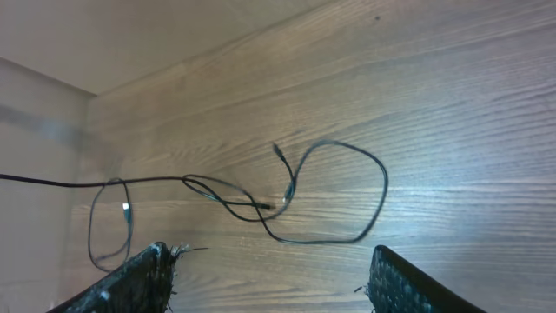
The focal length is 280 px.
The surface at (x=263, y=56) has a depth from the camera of 63 cm.
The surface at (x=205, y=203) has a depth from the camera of 63 cm.
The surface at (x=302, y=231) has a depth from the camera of 50 cm.
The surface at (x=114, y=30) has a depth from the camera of 65 cm.
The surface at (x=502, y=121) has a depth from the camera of 38 cm.
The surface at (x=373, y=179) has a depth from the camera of 46 cm.
